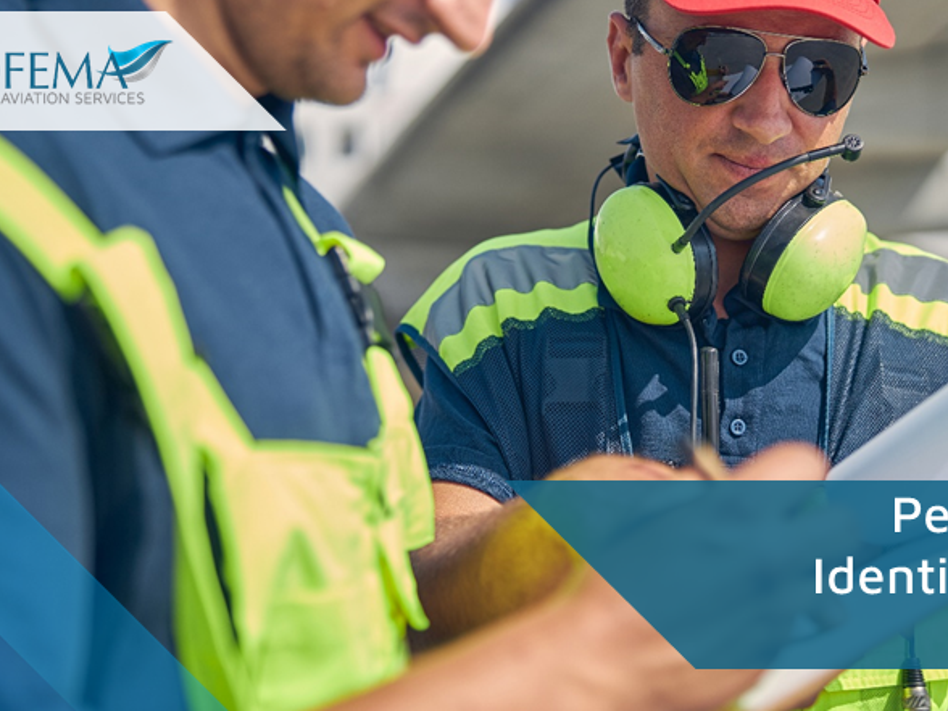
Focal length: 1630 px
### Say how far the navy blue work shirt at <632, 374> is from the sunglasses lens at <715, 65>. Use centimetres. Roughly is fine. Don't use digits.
Twenty-three centimetres

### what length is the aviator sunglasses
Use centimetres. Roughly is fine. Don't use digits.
Seventeen centimetres

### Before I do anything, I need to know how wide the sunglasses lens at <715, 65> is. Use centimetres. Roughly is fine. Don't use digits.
Five centimetres

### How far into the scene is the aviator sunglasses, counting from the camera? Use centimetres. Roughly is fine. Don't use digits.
One hundred thirteen centimetres

